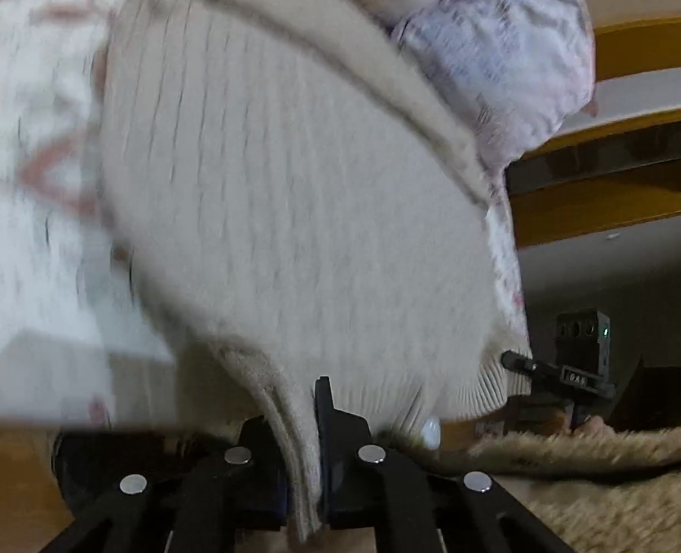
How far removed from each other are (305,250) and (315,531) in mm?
129

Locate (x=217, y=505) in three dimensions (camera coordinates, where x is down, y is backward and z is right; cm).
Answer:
(4.7, -5.4, -2.4)

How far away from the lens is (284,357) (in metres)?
0.148

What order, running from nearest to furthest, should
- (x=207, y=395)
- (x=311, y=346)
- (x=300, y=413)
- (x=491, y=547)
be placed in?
(x=491, y=547) → (x=300, y=413) → (x=207, y=395) → (x=311, y=346)

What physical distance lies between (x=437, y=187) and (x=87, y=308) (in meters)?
0.305

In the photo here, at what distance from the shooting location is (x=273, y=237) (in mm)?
157

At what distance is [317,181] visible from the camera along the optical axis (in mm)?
189

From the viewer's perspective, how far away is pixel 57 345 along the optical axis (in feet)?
0.263

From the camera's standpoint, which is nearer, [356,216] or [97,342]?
[97,342]

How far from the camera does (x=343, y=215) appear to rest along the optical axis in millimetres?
200

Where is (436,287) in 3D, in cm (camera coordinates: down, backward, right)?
(0.8, -27.0, 7.9)

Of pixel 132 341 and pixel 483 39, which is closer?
pixel 132 341

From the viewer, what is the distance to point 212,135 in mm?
141

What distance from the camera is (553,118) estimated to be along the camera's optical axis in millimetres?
396

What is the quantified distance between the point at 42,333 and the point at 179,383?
0.054 metres

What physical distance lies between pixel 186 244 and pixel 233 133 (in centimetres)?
6.5

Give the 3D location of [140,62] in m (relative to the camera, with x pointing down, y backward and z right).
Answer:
(-0.101, -0.113, -0.087)

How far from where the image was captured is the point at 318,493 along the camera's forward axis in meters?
0.072

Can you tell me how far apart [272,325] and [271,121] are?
4.36 inches

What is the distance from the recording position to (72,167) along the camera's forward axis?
91 mm

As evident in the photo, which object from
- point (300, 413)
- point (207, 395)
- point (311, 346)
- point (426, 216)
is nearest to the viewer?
point (300, 413)

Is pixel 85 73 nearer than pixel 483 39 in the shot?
Yes

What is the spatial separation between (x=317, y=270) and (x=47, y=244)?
4.96 inches
